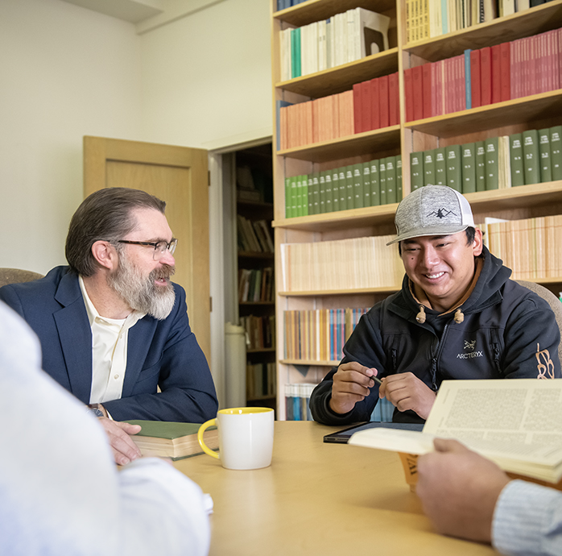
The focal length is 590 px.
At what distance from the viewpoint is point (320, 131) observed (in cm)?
319

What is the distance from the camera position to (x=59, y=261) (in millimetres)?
3955

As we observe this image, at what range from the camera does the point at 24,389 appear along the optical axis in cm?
39

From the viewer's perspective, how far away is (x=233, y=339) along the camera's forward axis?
426cm

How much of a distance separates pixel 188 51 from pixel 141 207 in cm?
284

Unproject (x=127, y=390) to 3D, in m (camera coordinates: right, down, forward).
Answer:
(-0.42, 0.31, 1.63)

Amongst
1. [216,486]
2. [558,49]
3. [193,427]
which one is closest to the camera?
[216,486]

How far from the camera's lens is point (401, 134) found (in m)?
2.82

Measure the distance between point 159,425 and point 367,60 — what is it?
2.33 m

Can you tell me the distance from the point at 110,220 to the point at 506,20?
73.4 inches

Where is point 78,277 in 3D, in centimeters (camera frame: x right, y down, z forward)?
(-60, 0, 176)

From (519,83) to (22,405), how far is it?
2.60m

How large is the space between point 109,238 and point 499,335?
1137 millimetres

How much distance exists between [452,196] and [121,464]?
1.16m

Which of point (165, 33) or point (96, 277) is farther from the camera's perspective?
point (165, 33)

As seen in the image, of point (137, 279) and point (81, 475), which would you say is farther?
point (137, 279)

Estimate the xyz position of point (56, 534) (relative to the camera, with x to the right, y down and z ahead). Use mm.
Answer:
(-144, 165, 381)

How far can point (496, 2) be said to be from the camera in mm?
2588

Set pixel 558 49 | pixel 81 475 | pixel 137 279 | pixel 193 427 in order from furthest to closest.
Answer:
1. pixel 558 49
2. pixel 137 279
3. pixel 193 427
4. pixel 81 475

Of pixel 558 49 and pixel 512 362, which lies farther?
pixel 558 49

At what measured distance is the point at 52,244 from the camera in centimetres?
393

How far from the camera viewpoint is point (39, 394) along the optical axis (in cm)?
39

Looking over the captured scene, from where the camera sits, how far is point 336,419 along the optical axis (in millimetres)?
1413
